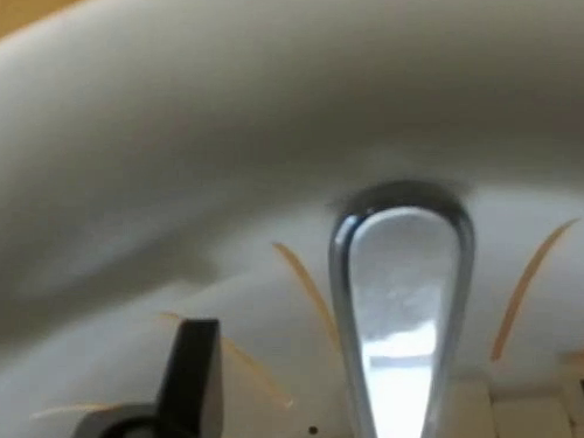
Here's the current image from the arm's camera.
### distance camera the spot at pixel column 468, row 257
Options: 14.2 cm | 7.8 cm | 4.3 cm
14.2 cm

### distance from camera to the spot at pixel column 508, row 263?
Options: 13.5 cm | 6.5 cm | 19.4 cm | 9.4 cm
19.4 cm

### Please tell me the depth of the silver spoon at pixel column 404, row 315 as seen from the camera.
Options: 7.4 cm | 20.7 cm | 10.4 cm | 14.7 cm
14.7 cm

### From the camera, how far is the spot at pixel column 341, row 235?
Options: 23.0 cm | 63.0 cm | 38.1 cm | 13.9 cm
13.9 cm

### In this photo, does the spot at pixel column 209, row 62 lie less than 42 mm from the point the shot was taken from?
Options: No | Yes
No

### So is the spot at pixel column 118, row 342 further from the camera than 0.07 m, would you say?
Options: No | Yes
Yes

